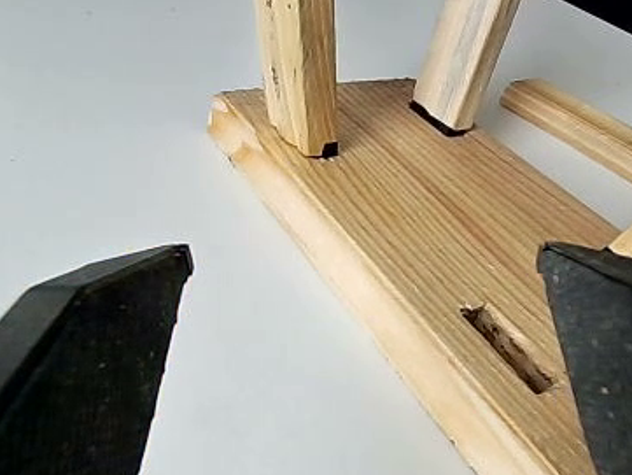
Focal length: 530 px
In this photo, of point (459,419) and point (316,55), the one closer to the camera is point (459,419).
In the real scene, point (478,340) and point (321,349) are separated by 56 millimeters, point to point.
With point (478,340) set to zero depth, point (368,190) sits at 56 millimeters.
The actual distance between point (617,272) and point (368,190) is close to 165 millimeters.
The camera sees point (284,344) at a depth of 195 millimeters.
The z-distance from the camera to point (617,272) is 74 millimeters.
